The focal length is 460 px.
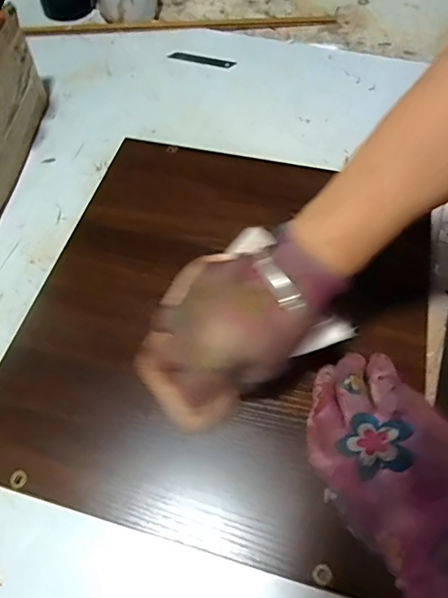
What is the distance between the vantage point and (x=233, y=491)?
0.34 meters

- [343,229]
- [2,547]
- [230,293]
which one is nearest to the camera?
[343,229]

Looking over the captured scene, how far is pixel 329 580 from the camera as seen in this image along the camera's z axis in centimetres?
30.8

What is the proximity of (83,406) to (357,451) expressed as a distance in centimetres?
20.9

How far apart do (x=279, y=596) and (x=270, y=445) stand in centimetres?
9.4

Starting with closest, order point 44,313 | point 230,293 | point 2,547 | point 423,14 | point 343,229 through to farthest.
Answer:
point 343,229, point 230,293, point 2,547, point 44,313, point 423,14

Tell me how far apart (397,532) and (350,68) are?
1.875ft

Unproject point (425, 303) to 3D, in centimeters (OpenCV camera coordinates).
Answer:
(18.1, 0.4, 41.7)

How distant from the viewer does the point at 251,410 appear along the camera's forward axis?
0.36 m

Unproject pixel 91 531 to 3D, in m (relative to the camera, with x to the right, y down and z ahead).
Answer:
(-0.093, 0.162, 0.329)

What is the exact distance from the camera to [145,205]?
47.8 centimetres

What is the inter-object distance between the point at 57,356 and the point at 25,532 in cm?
12.9

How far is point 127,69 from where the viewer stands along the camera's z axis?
636 millimetres

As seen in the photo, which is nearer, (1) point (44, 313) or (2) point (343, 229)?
(2) point (343, 229)

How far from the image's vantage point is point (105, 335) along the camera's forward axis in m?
0.40

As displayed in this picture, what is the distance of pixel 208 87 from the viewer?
1.985ft

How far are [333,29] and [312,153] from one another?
29.5 centimetres

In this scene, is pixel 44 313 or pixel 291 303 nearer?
pixel 291 303

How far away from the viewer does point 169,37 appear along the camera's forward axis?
0.67 m

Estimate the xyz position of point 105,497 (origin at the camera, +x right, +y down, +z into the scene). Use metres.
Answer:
(-0.085, 0.142, 0.337)

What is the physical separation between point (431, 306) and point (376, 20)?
515mm

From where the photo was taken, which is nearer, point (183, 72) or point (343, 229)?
point (343, 229)

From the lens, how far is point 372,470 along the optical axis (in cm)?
29.8
